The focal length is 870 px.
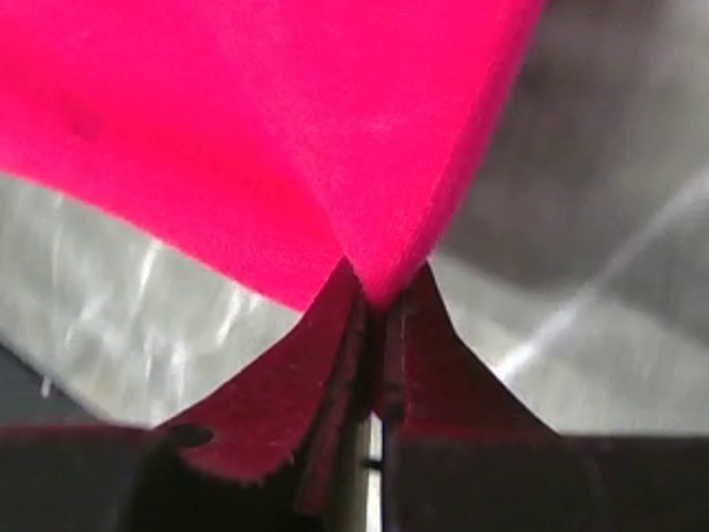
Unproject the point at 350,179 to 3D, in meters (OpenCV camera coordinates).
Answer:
(-0.001, -0.014, 0.140)

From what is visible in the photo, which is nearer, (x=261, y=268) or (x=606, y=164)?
(x=606, y=164)

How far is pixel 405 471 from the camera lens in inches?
1.35

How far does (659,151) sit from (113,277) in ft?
0.582

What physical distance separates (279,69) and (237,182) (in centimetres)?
2.9

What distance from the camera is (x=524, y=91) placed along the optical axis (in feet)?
0.460

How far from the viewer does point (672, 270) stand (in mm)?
141

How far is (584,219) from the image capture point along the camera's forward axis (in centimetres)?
14.7

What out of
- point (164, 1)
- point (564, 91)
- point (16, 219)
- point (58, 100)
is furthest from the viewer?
point (16, 219)

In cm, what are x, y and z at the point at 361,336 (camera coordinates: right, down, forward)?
(0.1, 0.8, 10.8)

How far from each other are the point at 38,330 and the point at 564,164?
23.1 centimetres

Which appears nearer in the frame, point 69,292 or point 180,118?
point 180,118

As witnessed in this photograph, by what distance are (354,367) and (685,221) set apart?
0.066m

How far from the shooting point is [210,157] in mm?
167

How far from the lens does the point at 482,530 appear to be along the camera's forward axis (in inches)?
1.28

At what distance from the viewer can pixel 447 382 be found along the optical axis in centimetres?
9.1

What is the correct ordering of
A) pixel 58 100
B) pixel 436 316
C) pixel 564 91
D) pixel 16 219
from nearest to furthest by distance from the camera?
pixel 436 316, pixel 564 91, pixel 58 100, pixel 16 219

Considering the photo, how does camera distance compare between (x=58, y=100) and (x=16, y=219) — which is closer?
(x=58, y=100)

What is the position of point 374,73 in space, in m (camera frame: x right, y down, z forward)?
(0.003, -0.030, 0.133)

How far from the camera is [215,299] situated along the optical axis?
0.233 meters

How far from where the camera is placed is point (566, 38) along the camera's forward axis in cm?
13.0
